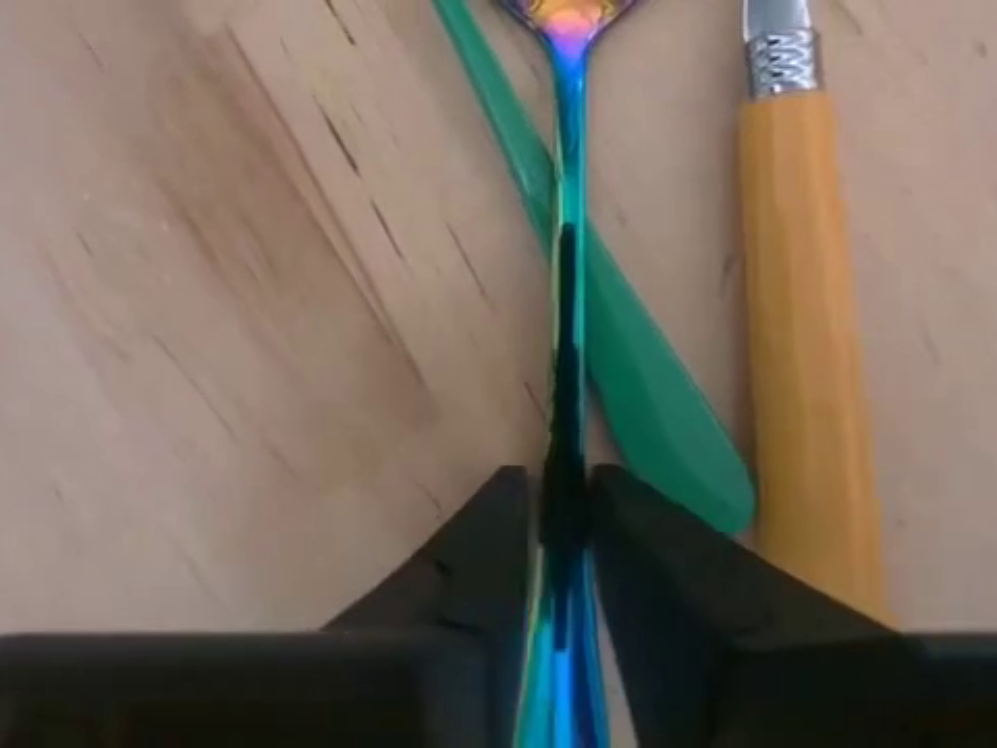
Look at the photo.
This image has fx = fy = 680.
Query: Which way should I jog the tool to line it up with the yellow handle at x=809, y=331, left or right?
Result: right
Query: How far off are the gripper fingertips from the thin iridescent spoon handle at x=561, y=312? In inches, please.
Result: 1.3
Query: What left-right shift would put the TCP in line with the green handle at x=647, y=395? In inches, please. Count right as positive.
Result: 0.3
